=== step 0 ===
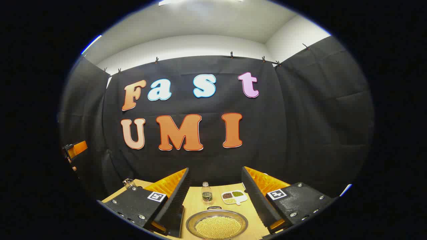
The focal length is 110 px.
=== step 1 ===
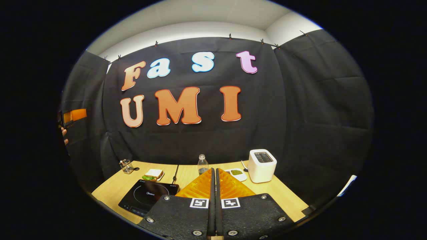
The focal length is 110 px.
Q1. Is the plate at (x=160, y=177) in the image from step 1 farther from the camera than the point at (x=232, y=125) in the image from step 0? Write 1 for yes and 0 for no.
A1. 0

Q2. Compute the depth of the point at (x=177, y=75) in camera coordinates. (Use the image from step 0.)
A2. 0.820m

